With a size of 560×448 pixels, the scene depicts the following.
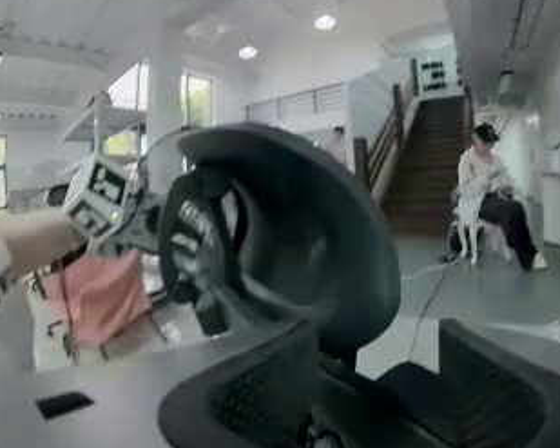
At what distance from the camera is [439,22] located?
482.8 centimetres

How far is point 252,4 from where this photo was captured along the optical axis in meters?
5.74

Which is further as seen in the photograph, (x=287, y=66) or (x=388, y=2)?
(x=287, y=66)

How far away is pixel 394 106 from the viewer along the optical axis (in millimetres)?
4441

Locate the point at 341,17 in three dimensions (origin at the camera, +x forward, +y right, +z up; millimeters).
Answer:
(6286, 1354, 5774)

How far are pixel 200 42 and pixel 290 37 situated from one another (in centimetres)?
272.3

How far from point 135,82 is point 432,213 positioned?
24.407ft

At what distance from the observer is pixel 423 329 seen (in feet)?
4.20

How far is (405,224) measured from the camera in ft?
11.97

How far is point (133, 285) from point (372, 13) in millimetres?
7808

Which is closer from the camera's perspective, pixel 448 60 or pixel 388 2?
pixel 388 2

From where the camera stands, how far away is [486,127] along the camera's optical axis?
159.1 centimetres

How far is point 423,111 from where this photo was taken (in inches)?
214.41

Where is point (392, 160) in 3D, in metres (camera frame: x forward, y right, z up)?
(4.243, 1.857, 1.069)

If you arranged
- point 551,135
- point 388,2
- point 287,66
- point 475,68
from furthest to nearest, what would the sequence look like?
point 287,66 → point 388,2 → point 475,68 → point 551,135

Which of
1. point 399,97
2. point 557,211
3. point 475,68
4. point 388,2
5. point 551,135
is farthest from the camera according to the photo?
point 388,2

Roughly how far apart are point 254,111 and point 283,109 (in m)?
1.27

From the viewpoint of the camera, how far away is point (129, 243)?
409 mm

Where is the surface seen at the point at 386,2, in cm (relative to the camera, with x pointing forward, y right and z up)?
(541.0, 240.3, 583.4)

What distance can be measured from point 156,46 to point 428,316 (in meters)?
3.11

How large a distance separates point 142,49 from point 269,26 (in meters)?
5.59

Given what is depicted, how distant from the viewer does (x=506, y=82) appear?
294.6cm

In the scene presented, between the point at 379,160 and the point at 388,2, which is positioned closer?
the point at 379,160
